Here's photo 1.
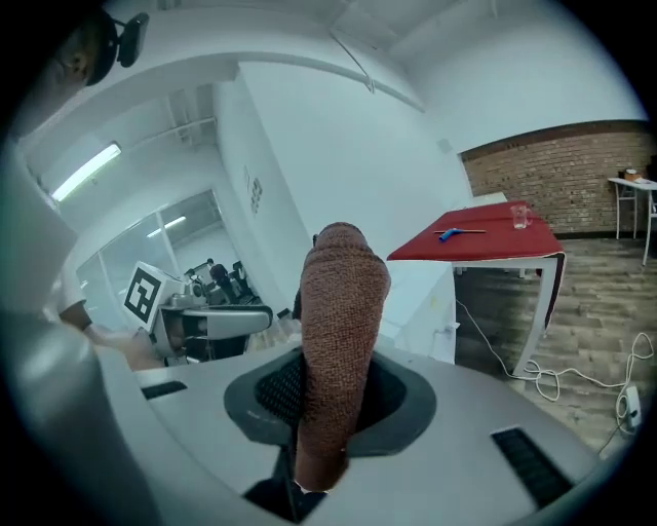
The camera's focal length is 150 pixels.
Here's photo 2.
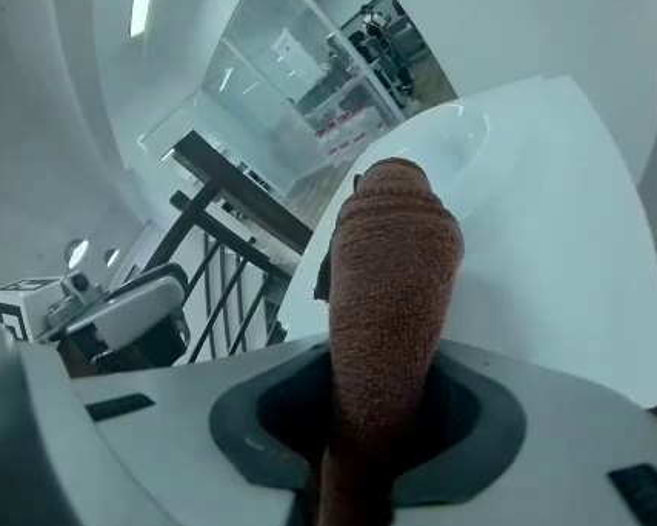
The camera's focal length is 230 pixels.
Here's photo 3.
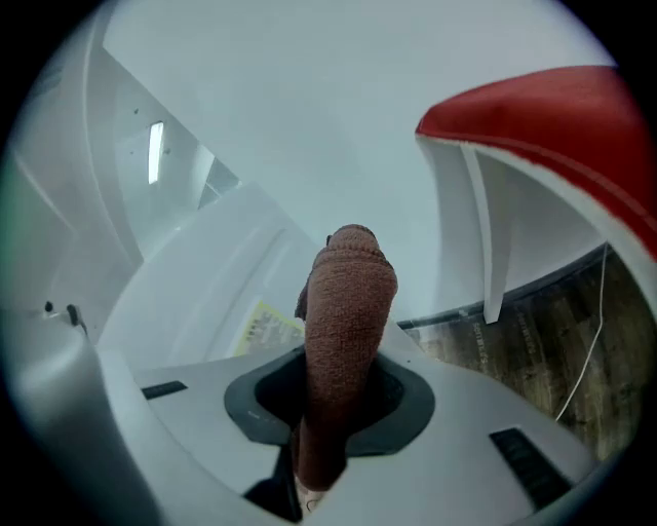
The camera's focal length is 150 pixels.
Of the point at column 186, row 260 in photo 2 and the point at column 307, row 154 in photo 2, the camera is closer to the point at column 186, row 260 in photo 2.
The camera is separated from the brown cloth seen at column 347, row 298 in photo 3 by 0.2 feet.
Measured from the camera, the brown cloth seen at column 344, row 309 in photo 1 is 0.2 feet away.
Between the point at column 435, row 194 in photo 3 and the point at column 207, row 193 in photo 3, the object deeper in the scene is the point at column 207, row 193 in photo 3.
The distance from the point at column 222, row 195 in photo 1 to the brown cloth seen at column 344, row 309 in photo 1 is 8.8 feet.
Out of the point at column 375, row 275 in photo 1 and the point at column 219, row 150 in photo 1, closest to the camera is the point at column 375, row 275 in photo 1.
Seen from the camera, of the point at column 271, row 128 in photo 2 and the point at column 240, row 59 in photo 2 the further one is the point at column 271, row 128 in photo 2.
